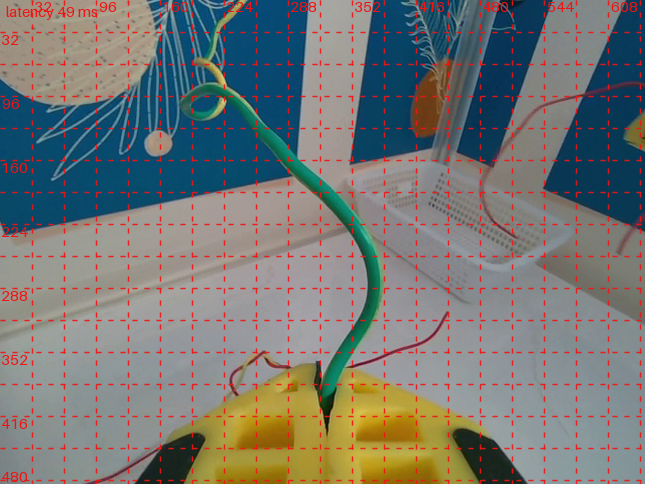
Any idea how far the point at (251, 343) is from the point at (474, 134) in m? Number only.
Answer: 0.647
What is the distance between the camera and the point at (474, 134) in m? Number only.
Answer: 0.854
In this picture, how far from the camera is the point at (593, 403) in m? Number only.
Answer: 0.501
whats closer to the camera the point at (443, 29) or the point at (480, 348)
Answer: point at (480, 348)
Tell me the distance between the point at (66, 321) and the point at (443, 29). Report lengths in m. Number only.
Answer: 0.793
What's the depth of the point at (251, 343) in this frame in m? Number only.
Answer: 0.529
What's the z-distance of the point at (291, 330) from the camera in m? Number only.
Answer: 0.556
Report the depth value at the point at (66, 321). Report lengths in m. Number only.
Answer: 0.527
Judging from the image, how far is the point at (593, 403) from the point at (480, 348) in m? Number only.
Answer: 0.146
